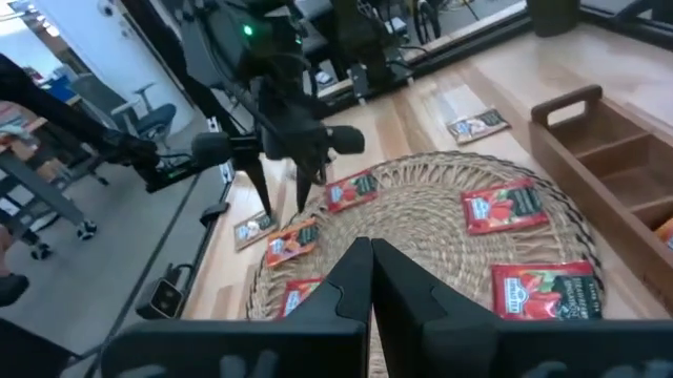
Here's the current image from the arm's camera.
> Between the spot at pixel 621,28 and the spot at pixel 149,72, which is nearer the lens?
the spot at pixel 621,28
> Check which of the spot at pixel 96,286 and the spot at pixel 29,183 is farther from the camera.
the spot at pixel 29,183
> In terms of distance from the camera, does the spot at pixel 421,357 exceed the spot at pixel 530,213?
no
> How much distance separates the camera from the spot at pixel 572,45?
approximately 0.558 metres
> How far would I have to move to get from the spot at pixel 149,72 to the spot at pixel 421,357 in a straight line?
approximately 4.031 metres
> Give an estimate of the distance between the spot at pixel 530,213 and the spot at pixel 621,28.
approximately 0.404 metres
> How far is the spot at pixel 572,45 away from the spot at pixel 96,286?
approximately 2.812 metres
